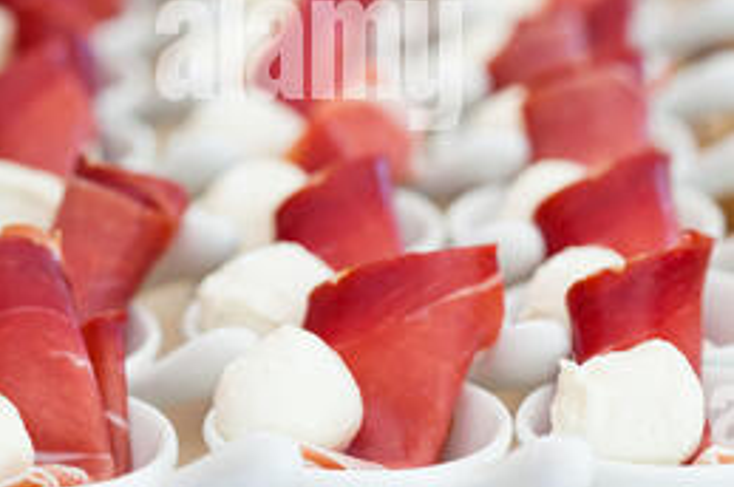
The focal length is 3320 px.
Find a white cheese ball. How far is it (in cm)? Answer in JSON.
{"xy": [290, 392], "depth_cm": 77.9}
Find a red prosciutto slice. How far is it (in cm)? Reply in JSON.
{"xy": [29, 346], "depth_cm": 78.4}
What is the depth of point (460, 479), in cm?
76.0
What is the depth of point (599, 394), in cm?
77.3
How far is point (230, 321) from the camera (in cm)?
85.3
